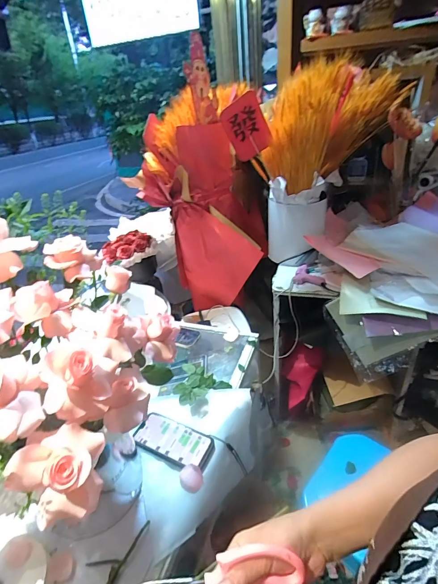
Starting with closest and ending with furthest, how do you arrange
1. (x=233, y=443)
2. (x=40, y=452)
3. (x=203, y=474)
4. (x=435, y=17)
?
(x=40, y=452), (x=203, y=474), (x=233, y=443), (x=435, y=17)

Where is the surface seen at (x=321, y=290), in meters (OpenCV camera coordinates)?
(0.377, -0.004, 1.220)

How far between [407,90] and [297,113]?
710mm

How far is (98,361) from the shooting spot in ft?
1.270

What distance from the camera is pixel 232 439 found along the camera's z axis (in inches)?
26.50

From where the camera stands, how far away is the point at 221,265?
1.386m

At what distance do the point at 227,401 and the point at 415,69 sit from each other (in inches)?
77.07

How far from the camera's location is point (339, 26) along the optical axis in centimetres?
168.4

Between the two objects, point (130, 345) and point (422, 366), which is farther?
point (422, 366)

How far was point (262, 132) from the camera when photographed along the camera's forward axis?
3.811 ft

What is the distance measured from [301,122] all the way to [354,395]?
1.133m

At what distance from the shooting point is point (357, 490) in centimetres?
36.1

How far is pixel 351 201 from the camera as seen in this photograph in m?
1.781

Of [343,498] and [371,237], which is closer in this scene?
[343,498]

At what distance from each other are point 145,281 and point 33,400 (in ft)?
3.966

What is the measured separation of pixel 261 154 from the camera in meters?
1.215

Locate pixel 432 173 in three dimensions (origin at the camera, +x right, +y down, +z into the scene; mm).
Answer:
(1044, -578, 1615)

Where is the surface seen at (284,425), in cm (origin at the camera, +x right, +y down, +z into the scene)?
(31.4, 64.3, 159.3)

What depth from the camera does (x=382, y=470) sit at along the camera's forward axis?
371 millimetres

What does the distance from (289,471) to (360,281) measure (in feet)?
2.733

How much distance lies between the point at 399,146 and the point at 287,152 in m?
0.774

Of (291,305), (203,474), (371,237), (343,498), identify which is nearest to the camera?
(343,498)

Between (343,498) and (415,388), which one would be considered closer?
(343,498)
